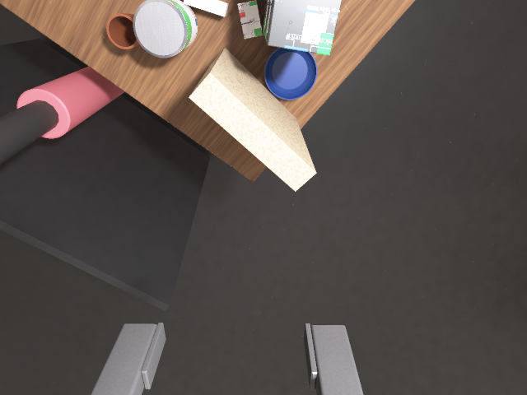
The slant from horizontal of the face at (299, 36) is 0°.
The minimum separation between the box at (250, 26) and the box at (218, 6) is 0.016 metres.
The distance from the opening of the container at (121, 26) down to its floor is 0.060 metres.
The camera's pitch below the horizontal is 60°.
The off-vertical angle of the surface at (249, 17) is 90°.
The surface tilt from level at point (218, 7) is 0°.
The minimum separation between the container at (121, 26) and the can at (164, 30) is 0.005 metres.
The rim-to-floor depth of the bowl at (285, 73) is 0.020 metres.
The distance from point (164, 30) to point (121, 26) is 0.130 metres.
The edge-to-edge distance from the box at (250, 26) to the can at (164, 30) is 0.072 metres.
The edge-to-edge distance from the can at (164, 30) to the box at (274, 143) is 0.044 metres.
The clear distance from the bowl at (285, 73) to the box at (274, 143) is 0.005 metres.
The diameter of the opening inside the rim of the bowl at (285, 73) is 0.086 metres.
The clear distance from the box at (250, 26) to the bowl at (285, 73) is 0.033 metres.
